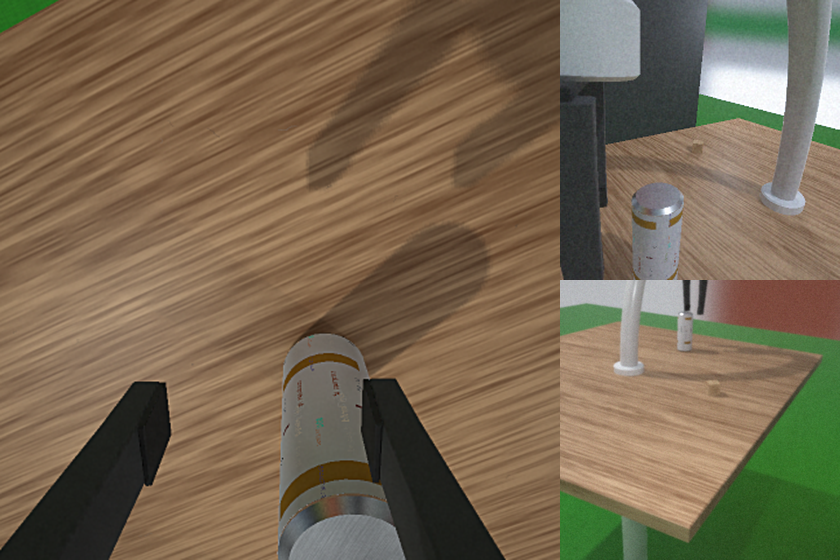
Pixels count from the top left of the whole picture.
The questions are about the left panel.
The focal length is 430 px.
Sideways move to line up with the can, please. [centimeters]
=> right 2.4 centimeters
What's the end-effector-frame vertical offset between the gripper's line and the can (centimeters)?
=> down 3.3 centimeters
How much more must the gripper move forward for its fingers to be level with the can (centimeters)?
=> 1.2 centimeters
